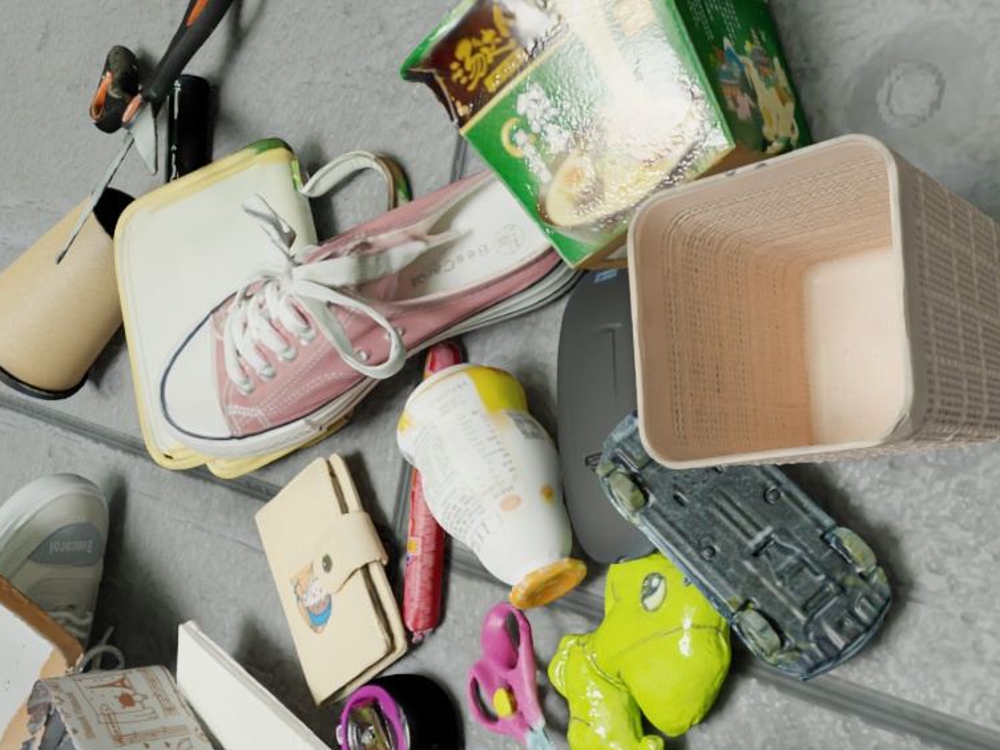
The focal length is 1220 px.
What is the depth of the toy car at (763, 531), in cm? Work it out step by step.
Opposite edges: (628, 415), (861, 650)
True size parallel to the image plane ≈ 12.4 cm
Apparent size = √((861 − 628)² + (650 − 415)²) = 331 px
Distance from the camera = focal length × true size ÷ apparent size = 1220 × 12.4 ÷ 331 = 45.7 cm
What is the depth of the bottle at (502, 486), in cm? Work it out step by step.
Opposite edges: (439, 370), (553, 600)
True size parallel to the image plane ≈ 11.4 cm
Apparent size = √((553 − 439)² + (600 − 370)²) = 257 px
Distance from the camera = focal length × true size ÷ apparent size = 1220 × 11.4 ÷ 257 = 54.1 cm
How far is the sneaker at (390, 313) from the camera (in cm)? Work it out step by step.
Opposite edges: (160, 410), (517, 199)
True size parallel to the image plane ≈ 19.0 cm
Apparent size = √((517 − 160)² + (410 − 199)²) = 415 px
Distance from the camera = focal length × true size ÷ apparent size = 1220 × 19.0 ÷ 415 = 55.9 cm
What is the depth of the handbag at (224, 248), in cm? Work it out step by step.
Opposite edges: (264, 138), (264, 466)
True size parallel to the image plane ≈ 17.8 cm
Apparent size = 466 − 138 = 328 px
Distance from the camera = focal length × true size ÷ apparent size = 1220 × 17.8 ÷ 328 = 66.2 cm
